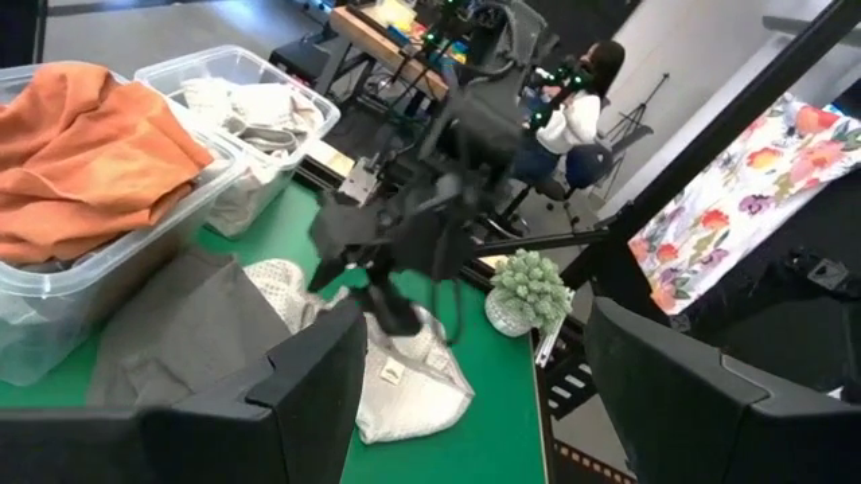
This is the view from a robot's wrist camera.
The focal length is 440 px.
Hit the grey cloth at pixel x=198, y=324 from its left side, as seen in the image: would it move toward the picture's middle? yes
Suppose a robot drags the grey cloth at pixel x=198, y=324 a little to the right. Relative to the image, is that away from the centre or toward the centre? toward the centre
